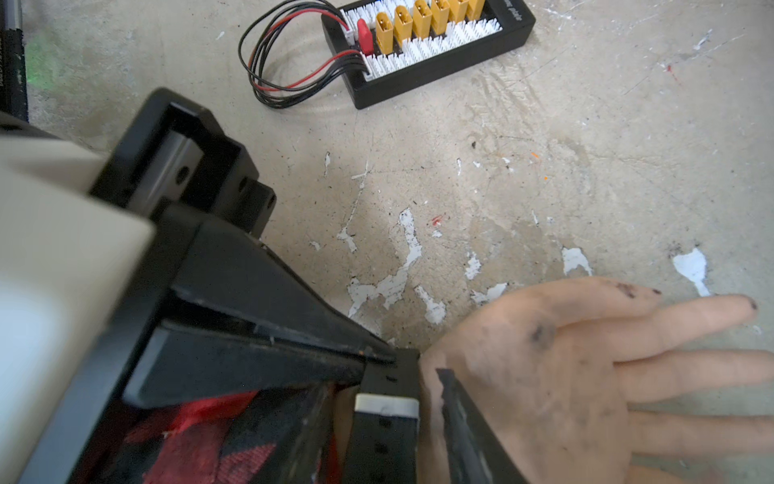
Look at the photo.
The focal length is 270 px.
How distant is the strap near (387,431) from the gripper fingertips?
0.4 in

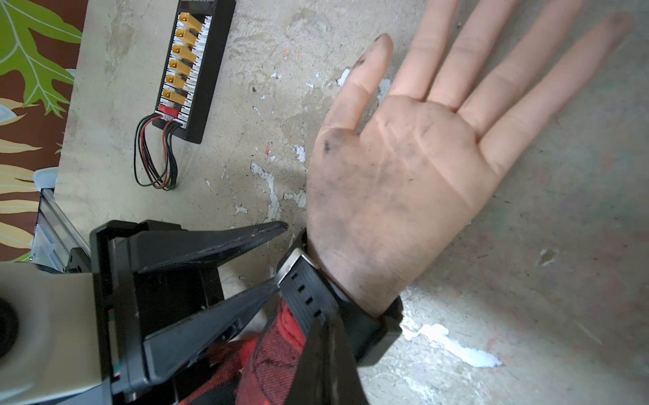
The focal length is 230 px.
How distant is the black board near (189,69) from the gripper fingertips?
10.4 in

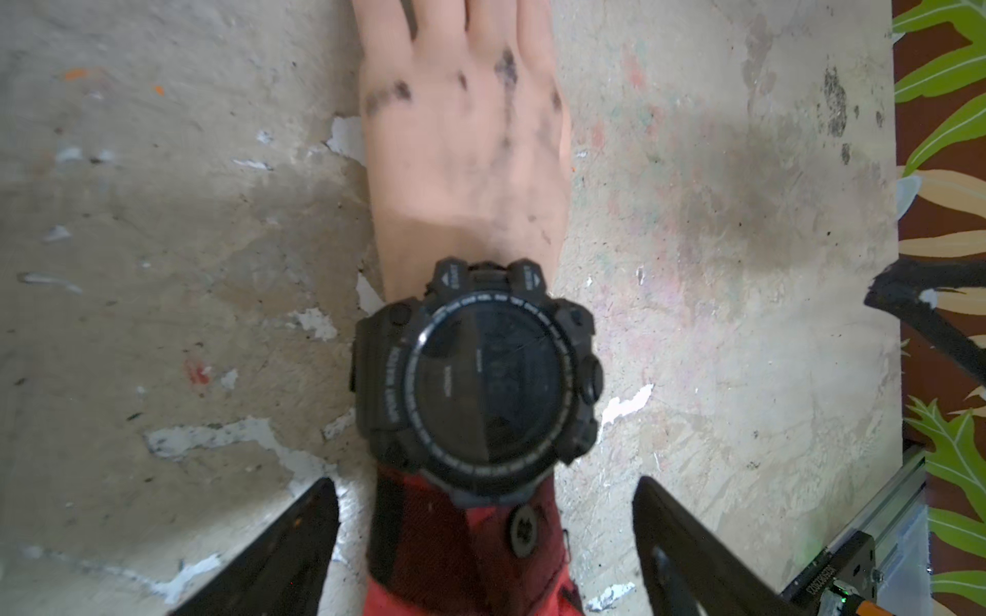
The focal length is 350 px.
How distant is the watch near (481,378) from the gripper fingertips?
1.4 in

